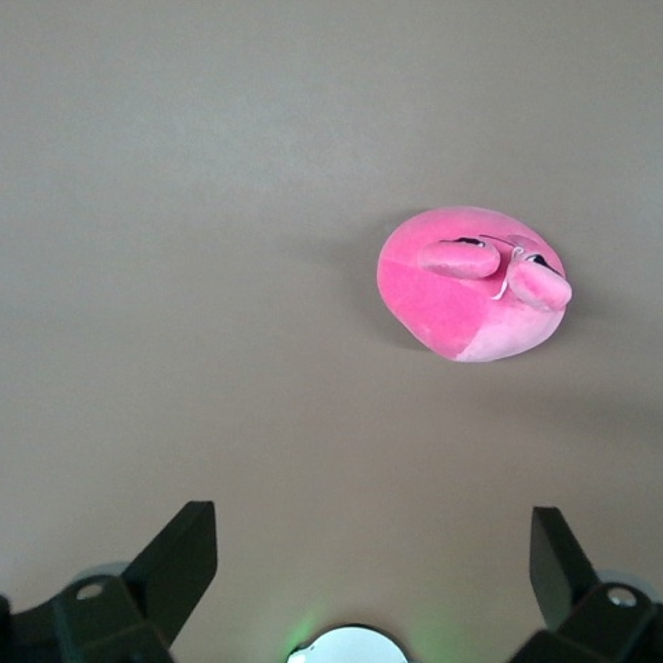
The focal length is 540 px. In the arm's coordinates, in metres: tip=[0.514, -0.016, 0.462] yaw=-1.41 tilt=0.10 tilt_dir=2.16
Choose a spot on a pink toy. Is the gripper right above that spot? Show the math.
Pink toy: at (468, 276)
Where the gripper would land: (436, 339)
Offset right in the image ~ 0.034 m
Offset up in the image ~ 0.074 m
Image right, in the arm's axes = (cos(yaw), sin(yaw)) = (cos(-1.41), sin(-1.41)) = (0.160, -0.987)
Image up, in the arm's axes = (-sin(yaw), cos(yaw)) = (0.987, 0.160)
Move = offset right * image right + offset up * image up = 0.034 * (0.160, -0.987) + 0.074 * (0.987, 0.160) = (0.078, -0.022) m
Goal = tip + move = (0.514, -0.016) + (0.078, -0.022) = (0.592, -0.038) m
Distance to move = sqrt(0.078**2 + (-0.022)**2) = 0.081 m
Lined up (within 0.02 m)? 0.081 >= 0.02, so no
